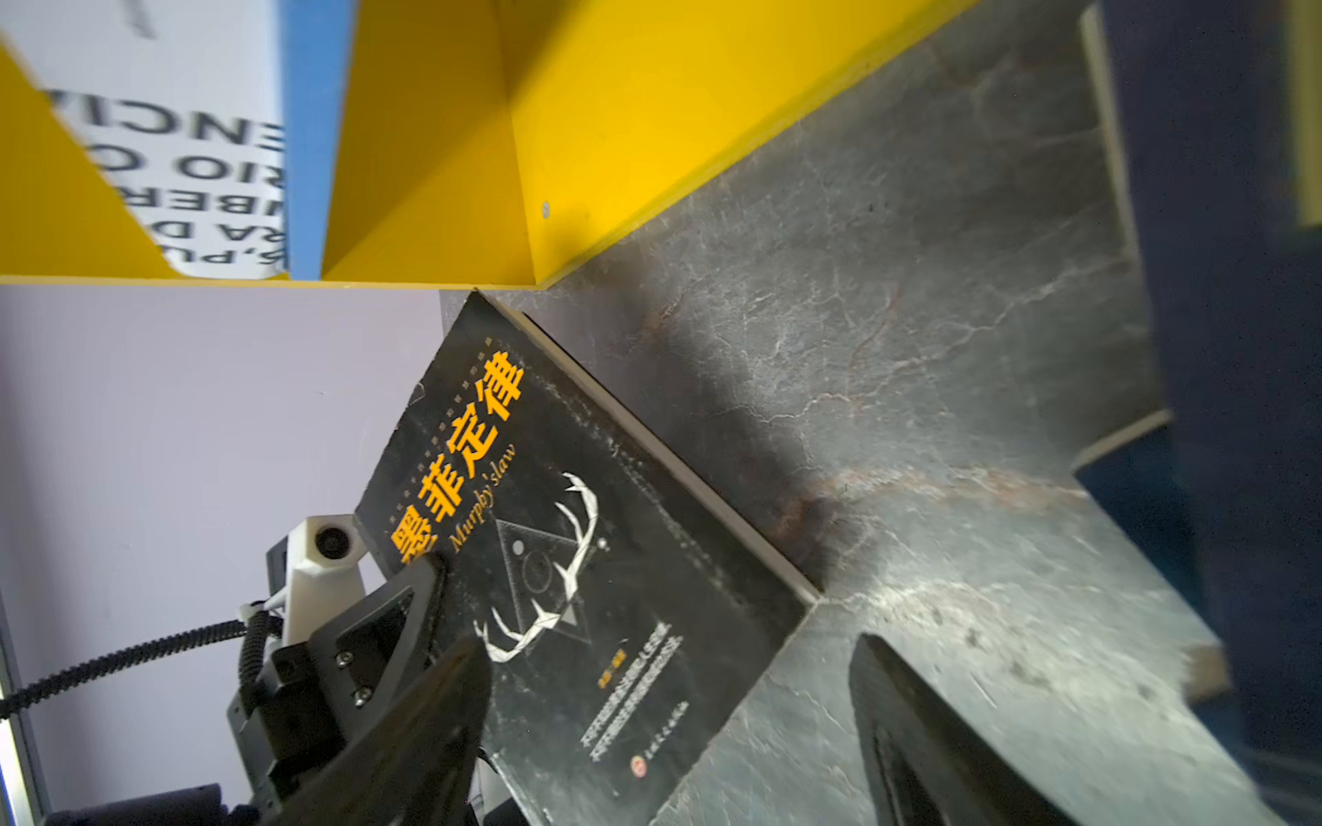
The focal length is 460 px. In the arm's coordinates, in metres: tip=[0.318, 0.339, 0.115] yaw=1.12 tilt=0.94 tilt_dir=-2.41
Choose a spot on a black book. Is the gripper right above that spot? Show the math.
Black book: at (635, 606)
Spot straight below the gripper: (892, 527)
Offset right in the picture ≈ -0.068 m
Offset up in the picture ≈ -0.038 m
Picture right, in the arm's axes = (cos(yaw), sin(yaw)) = (cos(1.12), sin(1.12)) = (0.436, 0.900)
Picture up, in the arm's axes = (-sin(yaw), cos(yaw)) = (-0.900, 0.436)
Move = offset right · picture right + offset up · picture up = -0.068 · (0.436, 0.900) + (-0.038) · (-0.900, 0.436) = (0.005, -0.078) m
New position = tip + move = (0.318, 0.339) + (0.005, -0.078) = (0.323, 0.261) m
Length of the move = √(0.005² + (-0.078)²) = 0.078 m
Lined up (within 0.02 m)? 0.078 ≥ 0.02, so no
